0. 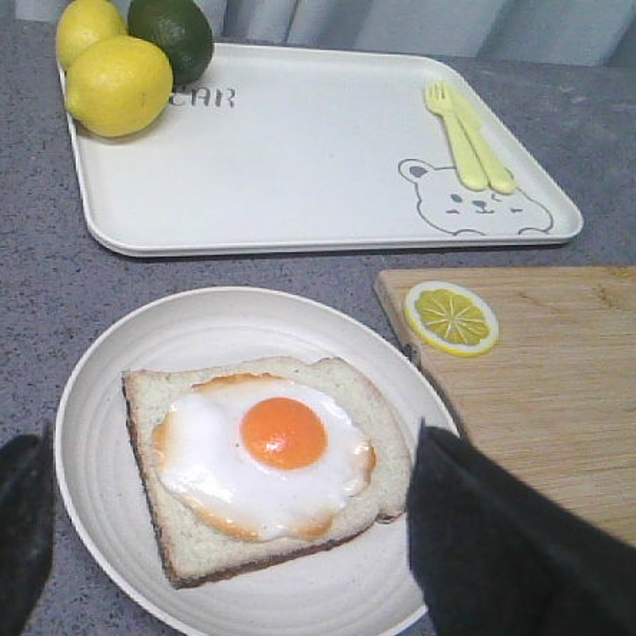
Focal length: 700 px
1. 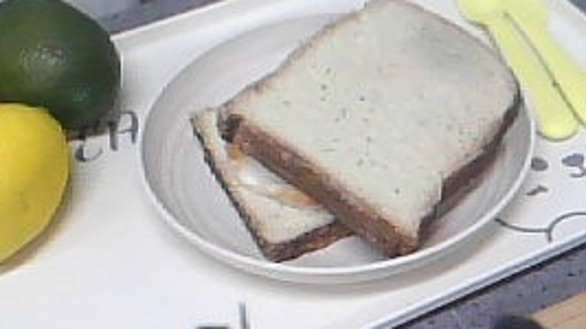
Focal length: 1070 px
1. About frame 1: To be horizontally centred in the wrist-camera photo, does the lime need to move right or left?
Right
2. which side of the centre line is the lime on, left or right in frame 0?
Left
